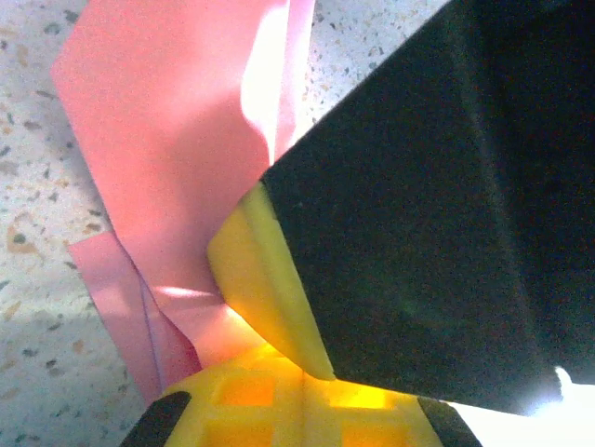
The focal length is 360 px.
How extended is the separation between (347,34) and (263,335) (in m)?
0.112

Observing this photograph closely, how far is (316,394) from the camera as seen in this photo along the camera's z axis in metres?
0.064

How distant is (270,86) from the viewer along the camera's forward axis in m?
0.109

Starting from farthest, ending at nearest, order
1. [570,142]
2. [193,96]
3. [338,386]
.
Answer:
[193,96] > [338,386] > [570,142]

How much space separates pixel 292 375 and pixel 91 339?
0.042 metres

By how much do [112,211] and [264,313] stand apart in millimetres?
41

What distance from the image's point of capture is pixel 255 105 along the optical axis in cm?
10.3

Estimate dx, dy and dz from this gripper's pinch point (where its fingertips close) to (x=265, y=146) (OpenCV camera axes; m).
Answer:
(-0.010, -0.056, 0.010)

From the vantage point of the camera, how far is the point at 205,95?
95 millimetres

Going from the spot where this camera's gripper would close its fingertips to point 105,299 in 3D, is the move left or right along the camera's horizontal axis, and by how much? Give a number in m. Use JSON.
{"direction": "left", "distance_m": 0.042}

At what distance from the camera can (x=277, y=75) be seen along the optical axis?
11.1 cm

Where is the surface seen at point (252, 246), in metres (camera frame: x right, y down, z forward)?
(-0.007, 0.004, 0.060)

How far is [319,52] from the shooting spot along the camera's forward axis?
12.3 cm

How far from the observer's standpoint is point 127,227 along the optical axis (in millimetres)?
80

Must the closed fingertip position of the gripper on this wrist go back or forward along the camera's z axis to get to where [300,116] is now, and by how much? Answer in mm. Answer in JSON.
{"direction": "forward", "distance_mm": 20}

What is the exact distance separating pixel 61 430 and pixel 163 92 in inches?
2.97

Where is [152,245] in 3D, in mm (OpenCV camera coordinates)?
(-33, 5, 83)

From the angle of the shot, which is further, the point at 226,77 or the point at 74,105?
the point at 226,77

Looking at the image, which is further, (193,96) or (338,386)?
(193,96)

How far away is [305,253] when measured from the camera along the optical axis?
5.5 cm

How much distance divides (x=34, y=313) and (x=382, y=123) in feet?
0.237

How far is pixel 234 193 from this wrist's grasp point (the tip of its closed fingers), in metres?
0.046

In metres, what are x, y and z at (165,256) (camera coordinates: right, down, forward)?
(-0.031, 0.008, 0.084)

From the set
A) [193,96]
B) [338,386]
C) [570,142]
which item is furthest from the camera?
[193,96]

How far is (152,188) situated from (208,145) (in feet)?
0.061

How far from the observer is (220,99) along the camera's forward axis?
9.7 cm

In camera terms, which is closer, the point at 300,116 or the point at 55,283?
the point at 55,283
